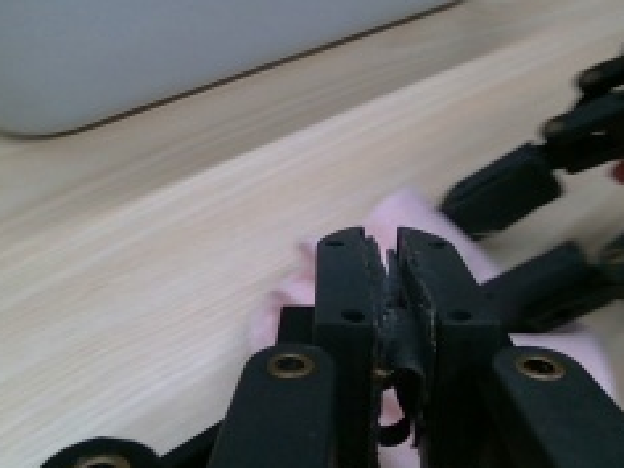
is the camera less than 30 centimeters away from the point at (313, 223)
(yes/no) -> Yes
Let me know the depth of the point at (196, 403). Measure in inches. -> 6.4 inches
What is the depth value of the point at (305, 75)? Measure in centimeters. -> 27.6 centimeters
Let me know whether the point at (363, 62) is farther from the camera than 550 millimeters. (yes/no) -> No
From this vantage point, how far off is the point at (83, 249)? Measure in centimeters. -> 19.3 centimeters
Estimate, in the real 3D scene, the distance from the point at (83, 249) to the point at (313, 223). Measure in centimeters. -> 8.0 centimeters
